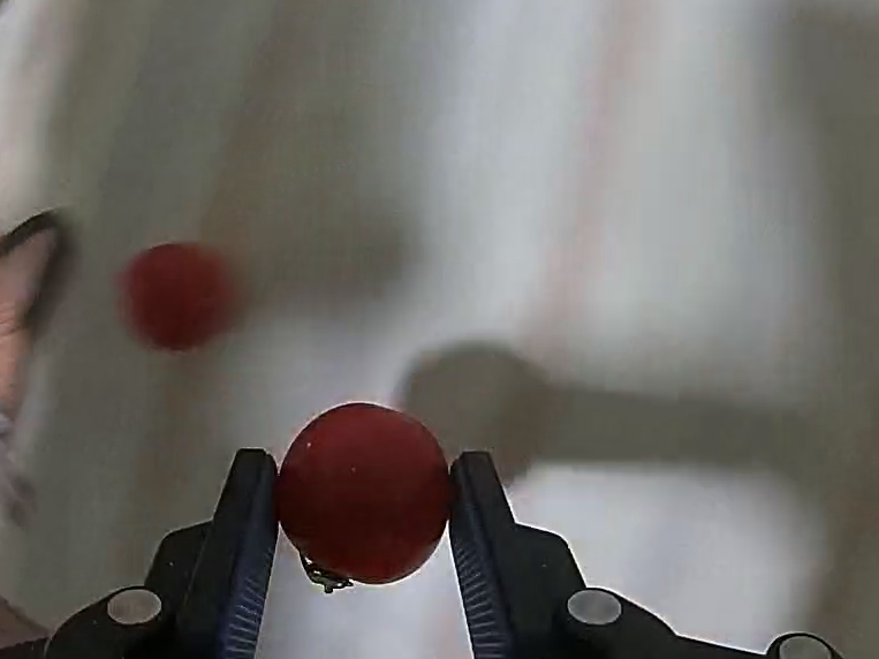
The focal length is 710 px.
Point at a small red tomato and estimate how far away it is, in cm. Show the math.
Position in the image: (361, 507)
Opposite edges: (323, 412), (406, 577)
Size in pixels = √((406 - 323)² + (577 - 412)²) = 185 px
Physical size ≈ 3.2 cm
Depth = focal length × physical size / size in pixels = 710 × 3.2 / 185 = 12.3 cm
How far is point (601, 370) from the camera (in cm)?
14.3
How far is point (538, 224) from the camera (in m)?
0.150
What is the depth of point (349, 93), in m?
0.167
